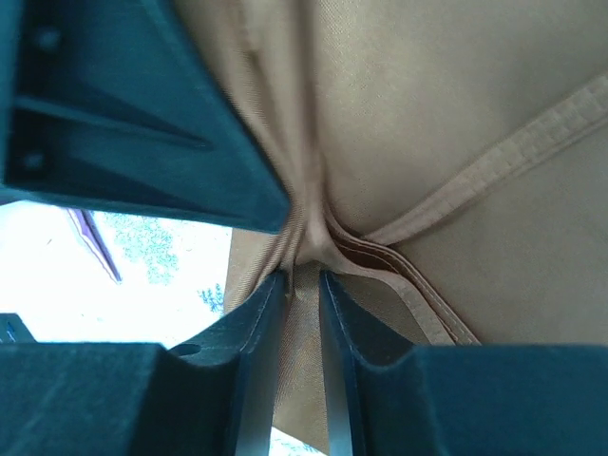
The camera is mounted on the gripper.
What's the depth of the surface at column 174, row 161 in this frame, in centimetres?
11.0
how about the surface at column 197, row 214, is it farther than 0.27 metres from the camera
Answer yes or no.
no
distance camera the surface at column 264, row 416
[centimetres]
7.9
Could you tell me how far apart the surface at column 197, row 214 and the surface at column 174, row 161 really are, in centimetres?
1.7
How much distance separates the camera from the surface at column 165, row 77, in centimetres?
10.1
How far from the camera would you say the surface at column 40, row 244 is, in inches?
12.0
